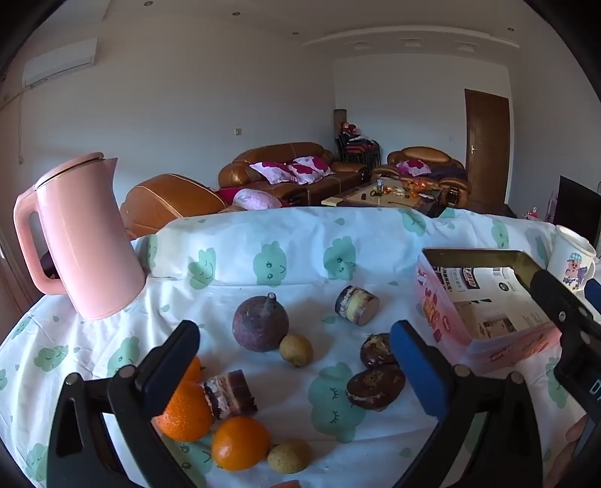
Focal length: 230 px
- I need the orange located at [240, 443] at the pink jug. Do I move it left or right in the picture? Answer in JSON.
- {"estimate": "left"}
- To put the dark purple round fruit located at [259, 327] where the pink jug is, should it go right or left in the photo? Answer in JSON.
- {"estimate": "left"}
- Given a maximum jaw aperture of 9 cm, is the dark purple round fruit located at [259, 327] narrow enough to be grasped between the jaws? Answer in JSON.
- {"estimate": true}
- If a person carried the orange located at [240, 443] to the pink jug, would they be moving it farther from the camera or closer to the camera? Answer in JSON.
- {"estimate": "farther"}
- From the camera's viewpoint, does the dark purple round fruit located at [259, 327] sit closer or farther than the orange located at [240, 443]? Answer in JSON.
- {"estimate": "farther"}
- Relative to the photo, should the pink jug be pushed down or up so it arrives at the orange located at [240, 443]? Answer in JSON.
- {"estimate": "down"}
